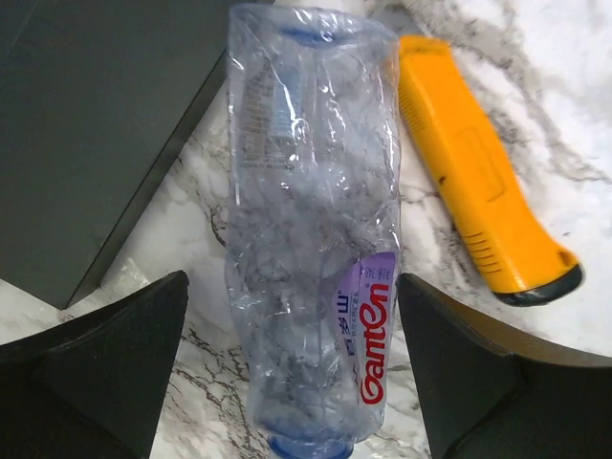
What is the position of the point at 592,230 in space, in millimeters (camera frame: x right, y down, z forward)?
(137, -2, 180)

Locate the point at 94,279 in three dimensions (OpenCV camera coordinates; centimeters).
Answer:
(-8.4, 1.8, 14.5)

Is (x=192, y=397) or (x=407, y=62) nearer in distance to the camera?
(x=407, y=62)

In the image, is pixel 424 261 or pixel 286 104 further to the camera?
pixel 424 261

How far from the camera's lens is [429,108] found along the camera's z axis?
14.6cm

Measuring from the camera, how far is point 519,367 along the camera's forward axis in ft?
0.21

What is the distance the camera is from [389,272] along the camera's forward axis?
132 mm

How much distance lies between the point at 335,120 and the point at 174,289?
82mm

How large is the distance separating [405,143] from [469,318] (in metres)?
0.09

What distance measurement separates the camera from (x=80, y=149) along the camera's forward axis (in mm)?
124

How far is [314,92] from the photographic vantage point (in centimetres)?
12.4

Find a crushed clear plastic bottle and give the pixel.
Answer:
(306, 229)

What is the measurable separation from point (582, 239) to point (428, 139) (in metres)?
0.10

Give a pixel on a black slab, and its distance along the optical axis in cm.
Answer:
(76, 124), 12.3 cm

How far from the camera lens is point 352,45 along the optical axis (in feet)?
0.41

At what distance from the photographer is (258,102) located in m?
0.12

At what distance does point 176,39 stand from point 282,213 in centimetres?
6.7

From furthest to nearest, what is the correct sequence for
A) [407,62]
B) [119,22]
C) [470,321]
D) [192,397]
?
[192,397], [407,62], [119,22], [470,321]

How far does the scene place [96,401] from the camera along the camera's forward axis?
0.278ft
